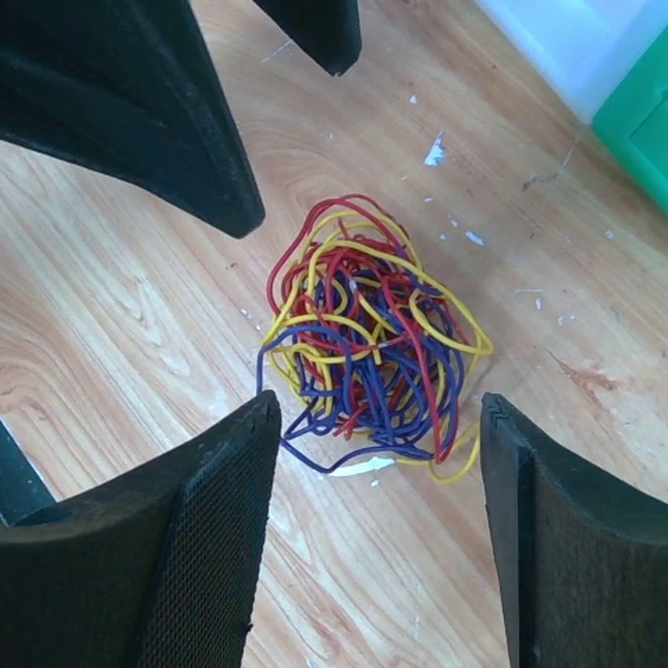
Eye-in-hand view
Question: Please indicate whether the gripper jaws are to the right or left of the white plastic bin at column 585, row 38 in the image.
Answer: Left

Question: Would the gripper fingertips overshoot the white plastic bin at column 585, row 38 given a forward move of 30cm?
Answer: Yes

